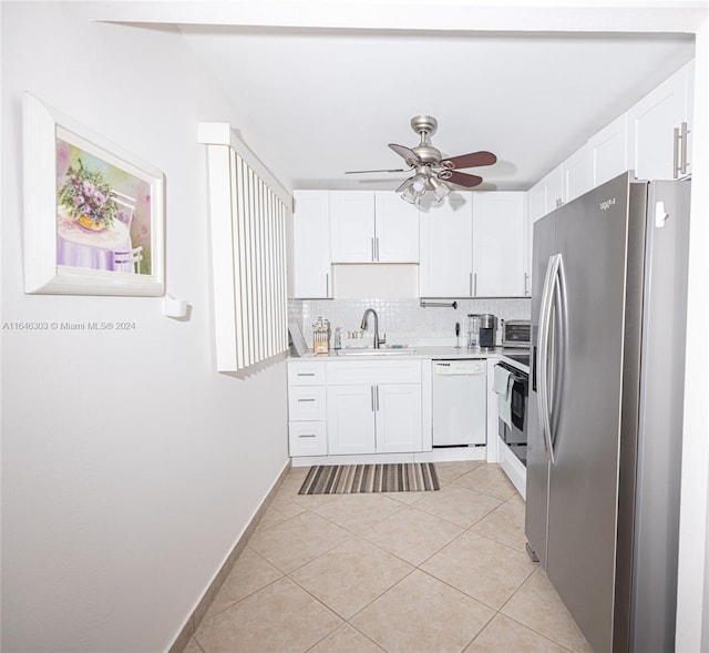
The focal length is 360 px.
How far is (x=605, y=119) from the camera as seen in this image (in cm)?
219

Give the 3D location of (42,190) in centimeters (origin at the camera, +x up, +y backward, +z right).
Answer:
(31, -84, -72)

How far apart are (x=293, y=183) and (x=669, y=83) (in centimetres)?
265

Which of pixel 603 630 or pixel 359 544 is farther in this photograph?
pixel 359 544

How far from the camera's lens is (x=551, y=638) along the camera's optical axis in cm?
149

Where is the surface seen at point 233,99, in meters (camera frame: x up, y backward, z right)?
(1.24, -2.00, -0.66)

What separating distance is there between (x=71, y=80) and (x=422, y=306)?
10.3 ft

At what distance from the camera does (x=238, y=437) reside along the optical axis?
2051 millimetres

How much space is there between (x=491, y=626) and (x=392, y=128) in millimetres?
2634

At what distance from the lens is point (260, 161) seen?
2.42 metres

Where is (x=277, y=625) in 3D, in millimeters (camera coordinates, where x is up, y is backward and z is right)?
(-1281, -1562, -330)

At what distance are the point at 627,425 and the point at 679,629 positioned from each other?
2.24 feet

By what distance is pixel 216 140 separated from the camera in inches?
64.8

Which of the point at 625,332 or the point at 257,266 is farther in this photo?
the point at 257,266

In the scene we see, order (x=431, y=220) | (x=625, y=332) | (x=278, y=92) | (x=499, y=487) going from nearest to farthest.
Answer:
(x=625, y=332) < (x=278, y=92) < (x=499, y=487) < (x=431, y=220)

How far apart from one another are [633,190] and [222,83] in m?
1.88

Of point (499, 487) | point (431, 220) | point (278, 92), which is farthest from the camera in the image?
point (431, 220)

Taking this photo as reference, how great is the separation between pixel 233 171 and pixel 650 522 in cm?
216

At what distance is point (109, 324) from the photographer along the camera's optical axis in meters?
1.08

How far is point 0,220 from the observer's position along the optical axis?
30.4 inches

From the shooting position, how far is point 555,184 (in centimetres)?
274

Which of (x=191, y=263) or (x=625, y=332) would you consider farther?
(x=191, y=263)

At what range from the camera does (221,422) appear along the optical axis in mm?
1818
